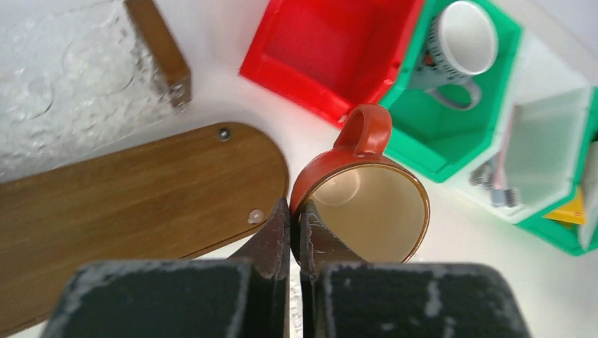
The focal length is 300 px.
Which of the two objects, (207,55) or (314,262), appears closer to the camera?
(314,262)

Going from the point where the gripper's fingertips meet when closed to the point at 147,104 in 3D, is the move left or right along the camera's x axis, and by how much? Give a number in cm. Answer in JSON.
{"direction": "left", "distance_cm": 10.3}

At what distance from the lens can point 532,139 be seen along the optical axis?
0.376 metres

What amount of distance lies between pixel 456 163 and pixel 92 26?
326 millimetres

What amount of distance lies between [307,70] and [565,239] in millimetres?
379

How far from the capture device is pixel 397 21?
11.08 inches

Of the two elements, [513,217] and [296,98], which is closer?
[296,98]

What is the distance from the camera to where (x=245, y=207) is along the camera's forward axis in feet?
0.860

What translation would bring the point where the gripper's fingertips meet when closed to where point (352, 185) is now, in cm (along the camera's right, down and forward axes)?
(2.9, -1.0, 0.9)

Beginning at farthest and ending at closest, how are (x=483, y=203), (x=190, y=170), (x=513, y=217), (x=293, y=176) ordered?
(x=513, y=217) → (x=483, y=203) → (x=293, y=176) → (x=190, y=170)

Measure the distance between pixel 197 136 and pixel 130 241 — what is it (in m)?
0.097

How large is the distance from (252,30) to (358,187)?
220mm

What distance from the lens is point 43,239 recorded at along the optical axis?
213 millimetres

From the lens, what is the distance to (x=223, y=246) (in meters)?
0.276

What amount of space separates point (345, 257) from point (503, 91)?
307mm

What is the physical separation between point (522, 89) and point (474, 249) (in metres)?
0.215

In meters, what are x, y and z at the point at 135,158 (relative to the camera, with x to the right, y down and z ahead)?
(-0.129, -0.009, 0.235)

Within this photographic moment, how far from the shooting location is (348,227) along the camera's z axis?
0.158m

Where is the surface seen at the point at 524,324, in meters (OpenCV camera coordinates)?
(0.023, 0.016, 0.031)

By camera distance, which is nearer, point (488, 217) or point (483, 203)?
point (483, 203)

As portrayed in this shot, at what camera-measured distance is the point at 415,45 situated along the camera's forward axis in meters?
0.266

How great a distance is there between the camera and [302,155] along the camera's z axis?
1.015 feet

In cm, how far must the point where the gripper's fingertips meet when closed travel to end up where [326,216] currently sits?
2.0

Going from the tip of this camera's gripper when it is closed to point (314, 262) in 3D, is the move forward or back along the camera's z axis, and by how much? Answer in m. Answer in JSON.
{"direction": "back", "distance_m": 0.074}

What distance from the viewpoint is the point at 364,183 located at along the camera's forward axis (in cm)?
15.6

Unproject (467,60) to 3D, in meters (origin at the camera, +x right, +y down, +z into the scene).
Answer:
(0.157, -0.103, 0.284)

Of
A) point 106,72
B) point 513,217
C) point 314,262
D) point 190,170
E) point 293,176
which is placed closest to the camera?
point 314,262
